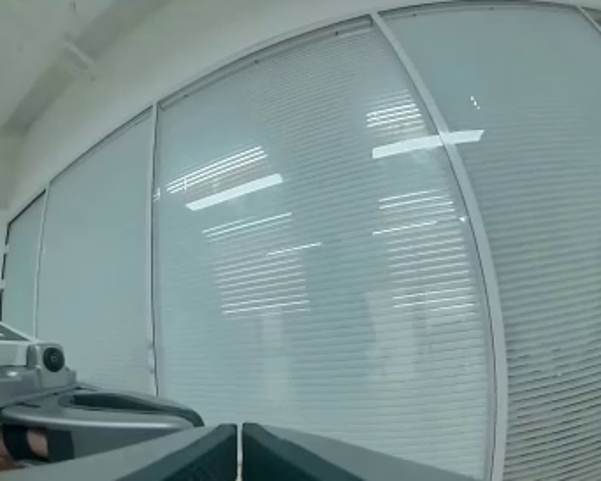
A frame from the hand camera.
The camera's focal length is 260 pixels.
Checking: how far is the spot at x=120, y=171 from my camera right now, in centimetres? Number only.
117
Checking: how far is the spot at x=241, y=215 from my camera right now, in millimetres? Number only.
909
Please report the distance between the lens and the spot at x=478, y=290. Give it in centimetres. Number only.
67
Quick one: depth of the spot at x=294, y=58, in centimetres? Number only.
107
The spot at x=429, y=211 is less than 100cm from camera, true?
yes
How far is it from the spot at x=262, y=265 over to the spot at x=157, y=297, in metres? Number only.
0.45
